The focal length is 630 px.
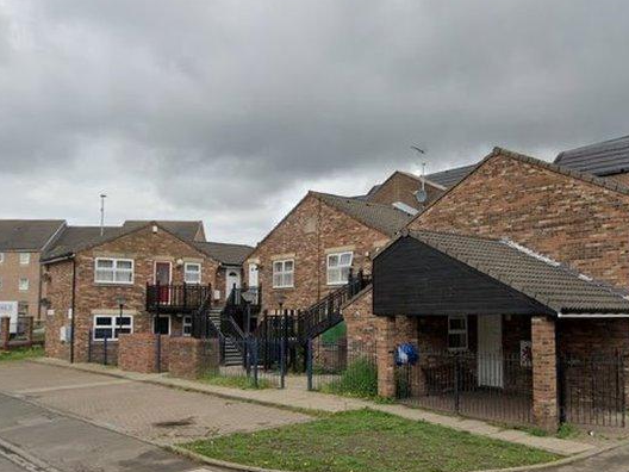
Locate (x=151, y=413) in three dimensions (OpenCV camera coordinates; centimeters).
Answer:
(-361, 393, 1374)

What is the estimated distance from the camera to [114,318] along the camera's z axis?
28914mm

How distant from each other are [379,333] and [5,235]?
202ft

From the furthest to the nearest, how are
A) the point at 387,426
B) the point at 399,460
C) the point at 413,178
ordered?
the point at 413,178 → the point at 387,426 → the point at 399,460

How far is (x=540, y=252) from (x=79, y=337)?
66.8ft

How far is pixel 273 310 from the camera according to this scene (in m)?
28.4

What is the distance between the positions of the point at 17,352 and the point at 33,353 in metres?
0.94

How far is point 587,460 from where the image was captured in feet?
31.3

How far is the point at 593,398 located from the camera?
13213mm

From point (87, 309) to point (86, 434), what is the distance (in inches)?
692

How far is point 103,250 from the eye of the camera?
28.9 metres

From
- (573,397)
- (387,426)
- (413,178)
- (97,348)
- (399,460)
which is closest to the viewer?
(399,460)

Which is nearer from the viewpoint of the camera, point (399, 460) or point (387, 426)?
point (399, 460)

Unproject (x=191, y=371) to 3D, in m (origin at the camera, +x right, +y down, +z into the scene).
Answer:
(-3.90, 4.28, 19.64)

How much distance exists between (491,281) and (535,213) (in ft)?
15.0

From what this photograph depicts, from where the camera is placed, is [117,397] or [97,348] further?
[97,348]

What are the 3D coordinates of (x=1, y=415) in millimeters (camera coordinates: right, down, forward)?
(-7024, 4033, 13876)

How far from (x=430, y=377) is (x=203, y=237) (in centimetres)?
5526

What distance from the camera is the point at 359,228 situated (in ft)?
81.2

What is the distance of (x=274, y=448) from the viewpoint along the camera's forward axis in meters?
9.89

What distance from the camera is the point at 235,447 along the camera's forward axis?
996 centimetres

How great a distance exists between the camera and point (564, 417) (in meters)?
11.7

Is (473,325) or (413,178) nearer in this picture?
(473,325)
